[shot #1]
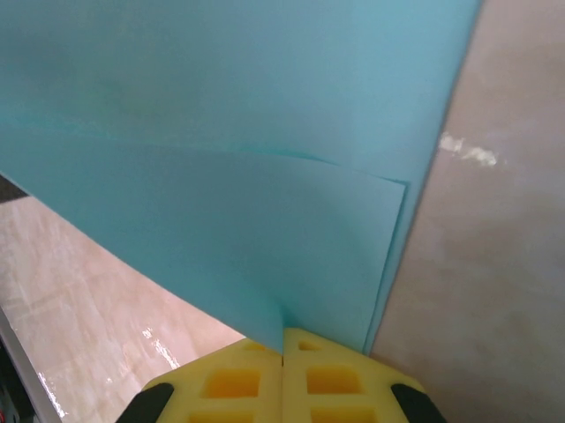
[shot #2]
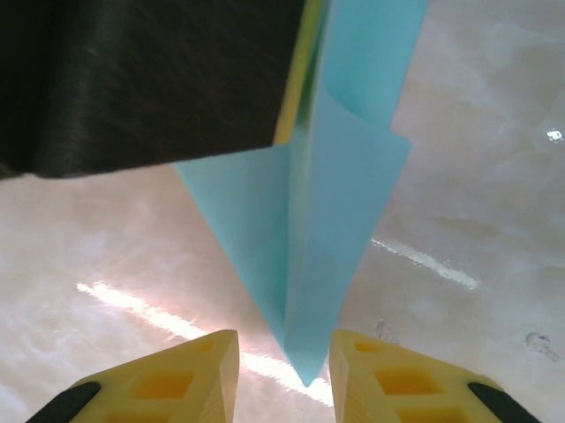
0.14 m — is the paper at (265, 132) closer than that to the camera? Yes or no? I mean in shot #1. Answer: Yes
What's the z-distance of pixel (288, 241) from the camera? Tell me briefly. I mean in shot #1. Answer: About 0.089 m from the camera.
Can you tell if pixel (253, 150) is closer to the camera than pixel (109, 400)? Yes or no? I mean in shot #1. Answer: Yes
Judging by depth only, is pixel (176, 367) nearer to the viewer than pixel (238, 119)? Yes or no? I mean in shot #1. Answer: No
